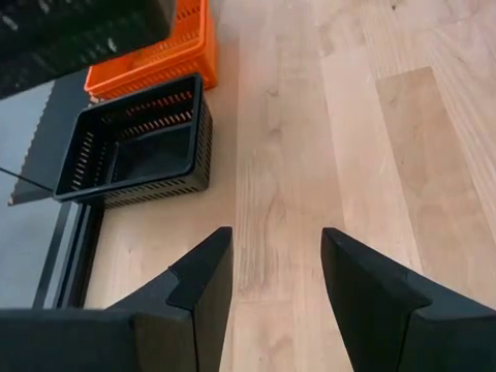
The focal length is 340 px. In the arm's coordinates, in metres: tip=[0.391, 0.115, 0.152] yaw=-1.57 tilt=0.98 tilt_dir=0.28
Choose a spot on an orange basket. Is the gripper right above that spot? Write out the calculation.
Orange basket: at (182, 56)
Going straight down, the gripper lands at: (345, 331)
Error right in the picture ≈ -0.115 m
Error up in the picture ≈ 0.264 m
Picture right, in the arm's axes = (cos(yaw), sin(yaw)) = (cos(-1.57), sin(-1.57)) = (0.001, -1.000)
Picture up, in the arm's axes = (-sin(yaw), cos(yaw)) = (1.000, 0.001)
Move = error right × picture right + error up × picture up = -0.115 × (0.001, -1.000) + 0.264 × (1.000, 0.001) = (0.264, 0.115) m
Goal = tip + move = (0.391, 0.115) + (0.264, 0.115) = (0.655, 0.230) m
Length of the move = √(0.264² + 0.115²) = 0.288 m
Lined up (within 0.02 m)? 0.288 ≥ 0.02, so no
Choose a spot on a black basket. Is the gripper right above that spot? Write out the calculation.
Black basket: at (137, 153)
Going straight down, the gripper lands at: (345, 331)
Error right in the picture ≈ -0.202 m
Error up in the picture ≈ 0.203 m
Picture right, in the arm's axes = (cos(yaw), sin(yaw)) = (cos(-1.57), sin(-1.57)) = (0.001, -1.000)
Picture up, in the arm's axes = (-sin(yaw), cos(yaw)) = (1.000, 0.001)
Move = error right × picture right + error up × picture up = -0.202 × (0.001, -1.000) + 0.203 × (1.000, 0.001) = (0.203, 0.202) m
Goal = tip + move = (0.391, 0.115) + (0.203, 0.202) = (0.594, 0.317) m
Length of the move = √(0.203² + 0.202²) = 0.286 m
Lined up (within 0.02 m)? 0.286 ≥ 0.02, so no
